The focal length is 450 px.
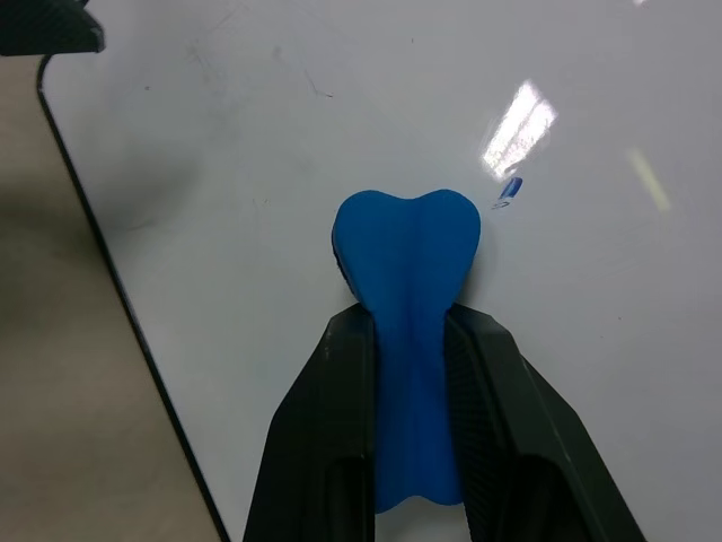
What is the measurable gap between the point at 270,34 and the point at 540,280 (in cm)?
11.5

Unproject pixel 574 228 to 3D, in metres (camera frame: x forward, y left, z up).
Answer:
(0.105, -0.052, 0.010)

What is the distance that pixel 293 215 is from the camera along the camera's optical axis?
13.9 centimetres

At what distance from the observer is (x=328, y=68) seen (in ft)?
0.446

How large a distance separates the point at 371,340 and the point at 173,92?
0.440 ft

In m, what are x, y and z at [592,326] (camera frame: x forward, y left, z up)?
(0.103, -0.055, -0.013)

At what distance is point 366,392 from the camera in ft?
0.218

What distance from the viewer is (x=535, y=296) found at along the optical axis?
4.29 inches

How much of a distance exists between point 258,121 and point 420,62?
0.182ft

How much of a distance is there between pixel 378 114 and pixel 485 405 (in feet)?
0.301

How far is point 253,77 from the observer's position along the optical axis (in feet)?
0.486

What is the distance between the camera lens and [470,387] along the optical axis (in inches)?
2.85

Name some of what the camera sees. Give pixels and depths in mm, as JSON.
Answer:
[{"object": "drawings", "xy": [509, 191], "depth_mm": 113}, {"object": "eraser", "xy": [405, 255], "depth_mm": 96}]

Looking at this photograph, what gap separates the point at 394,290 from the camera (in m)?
0.093

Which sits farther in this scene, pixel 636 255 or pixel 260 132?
pixel 260 132

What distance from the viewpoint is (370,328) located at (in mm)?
83
